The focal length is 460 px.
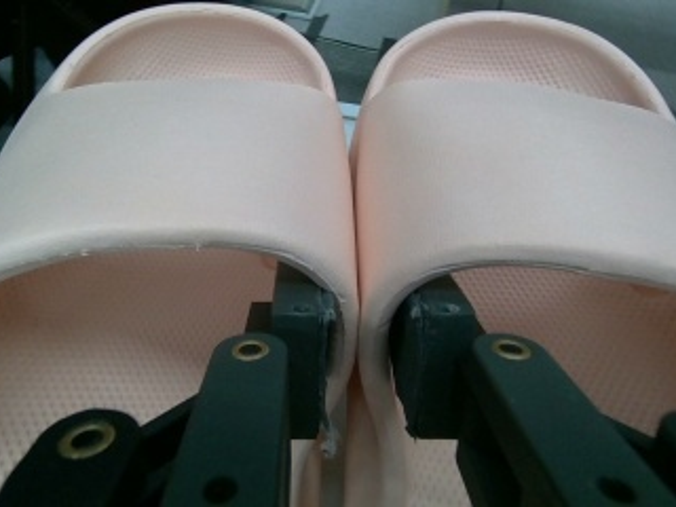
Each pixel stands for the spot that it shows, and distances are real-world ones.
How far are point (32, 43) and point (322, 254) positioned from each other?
1552 mm

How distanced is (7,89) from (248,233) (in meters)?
1.540

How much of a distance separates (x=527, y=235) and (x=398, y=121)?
6.1cm

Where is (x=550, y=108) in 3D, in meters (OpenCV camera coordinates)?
(0.056, -0.038, 0.123)

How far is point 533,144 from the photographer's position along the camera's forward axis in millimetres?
104

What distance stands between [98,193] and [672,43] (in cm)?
185.0

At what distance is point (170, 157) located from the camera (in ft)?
0.306

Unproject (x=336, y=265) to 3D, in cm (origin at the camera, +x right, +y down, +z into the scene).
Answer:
(0.0, 0.2, 9.2)

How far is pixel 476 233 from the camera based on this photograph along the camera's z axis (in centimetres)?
8.7

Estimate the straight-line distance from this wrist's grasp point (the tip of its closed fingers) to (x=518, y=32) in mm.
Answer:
145

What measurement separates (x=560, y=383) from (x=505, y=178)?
46 millimetres

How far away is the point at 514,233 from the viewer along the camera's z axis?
0.086 meters

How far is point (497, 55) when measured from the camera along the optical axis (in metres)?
0.190

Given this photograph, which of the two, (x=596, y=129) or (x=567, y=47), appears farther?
(x=567, y=47)

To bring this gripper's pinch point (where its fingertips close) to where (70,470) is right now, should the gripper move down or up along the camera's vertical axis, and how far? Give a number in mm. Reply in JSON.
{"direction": "down", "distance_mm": 16}

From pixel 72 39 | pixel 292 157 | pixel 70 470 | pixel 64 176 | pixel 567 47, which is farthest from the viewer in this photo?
pixel 72 39

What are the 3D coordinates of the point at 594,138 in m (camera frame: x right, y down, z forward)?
(0.060, -0.027, 0.111)

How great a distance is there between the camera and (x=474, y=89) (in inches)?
5.21

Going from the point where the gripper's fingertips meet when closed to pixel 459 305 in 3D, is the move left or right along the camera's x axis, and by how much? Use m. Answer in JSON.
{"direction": "right", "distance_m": 0.018}

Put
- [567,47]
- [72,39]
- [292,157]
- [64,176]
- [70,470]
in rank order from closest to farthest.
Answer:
1. [70,470]
2. [64,176]
3. [292,157]
4. [567,47]
5. [72,39]

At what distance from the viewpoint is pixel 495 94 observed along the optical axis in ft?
0.427

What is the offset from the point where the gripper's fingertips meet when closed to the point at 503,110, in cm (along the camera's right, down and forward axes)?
(3.9, -4.5, 0.7)

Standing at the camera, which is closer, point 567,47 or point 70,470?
point 70,470

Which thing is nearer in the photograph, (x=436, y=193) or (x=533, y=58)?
(x=436, y=193)

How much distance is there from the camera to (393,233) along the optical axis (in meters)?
0.097

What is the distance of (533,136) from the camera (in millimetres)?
108
